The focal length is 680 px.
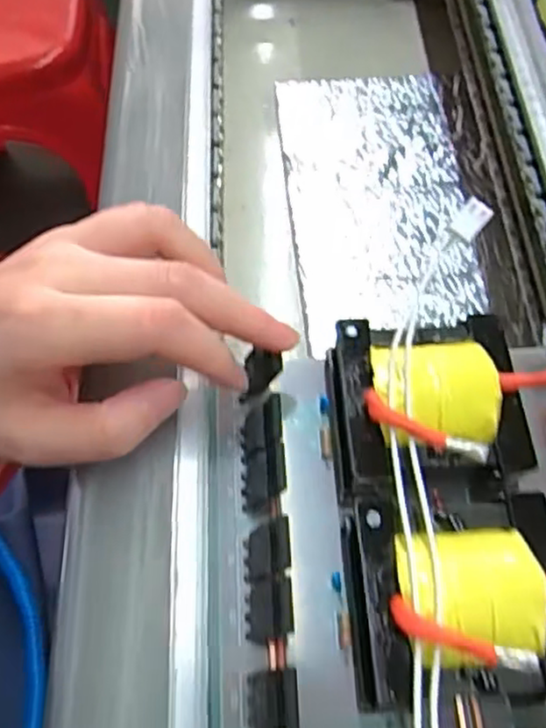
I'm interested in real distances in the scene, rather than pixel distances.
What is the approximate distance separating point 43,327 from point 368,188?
27.7cm

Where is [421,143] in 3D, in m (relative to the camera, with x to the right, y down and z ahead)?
(0.095, -0.145, 0.432)

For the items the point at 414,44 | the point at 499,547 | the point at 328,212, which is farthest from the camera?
the point at 414,44

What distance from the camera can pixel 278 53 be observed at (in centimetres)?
49.8

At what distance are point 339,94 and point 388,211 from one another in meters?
0.102

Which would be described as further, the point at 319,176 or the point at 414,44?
the point at 414,44

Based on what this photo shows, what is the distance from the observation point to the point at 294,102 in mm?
447

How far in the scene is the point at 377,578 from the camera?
0.198 meters

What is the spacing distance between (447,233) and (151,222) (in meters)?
0.238

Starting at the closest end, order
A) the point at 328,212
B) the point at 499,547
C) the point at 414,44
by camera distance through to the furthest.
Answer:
1. the point at 499,547
2. the point at 328,212
3. the point at 414,44

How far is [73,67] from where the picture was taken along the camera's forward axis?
0.765 meters

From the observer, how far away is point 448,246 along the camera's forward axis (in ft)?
1.310

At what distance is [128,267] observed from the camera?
20.6 cm

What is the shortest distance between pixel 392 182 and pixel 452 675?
0.990 ft

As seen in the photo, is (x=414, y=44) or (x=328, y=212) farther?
(x=414, y=44)

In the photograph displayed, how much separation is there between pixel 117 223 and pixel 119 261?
1.6 cm

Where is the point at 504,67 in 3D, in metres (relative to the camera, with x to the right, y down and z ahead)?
(0.116, -0.151, 0.333)

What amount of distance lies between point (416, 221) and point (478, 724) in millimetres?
287

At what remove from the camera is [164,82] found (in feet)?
1.002

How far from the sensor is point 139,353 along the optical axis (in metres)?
0.196

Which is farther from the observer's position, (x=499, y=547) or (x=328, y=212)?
(x=328, y=212)

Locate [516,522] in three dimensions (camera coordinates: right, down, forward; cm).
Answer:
(7.0, 4.4, 20.4)

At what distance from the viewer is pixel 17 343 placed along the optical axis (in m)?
0.196
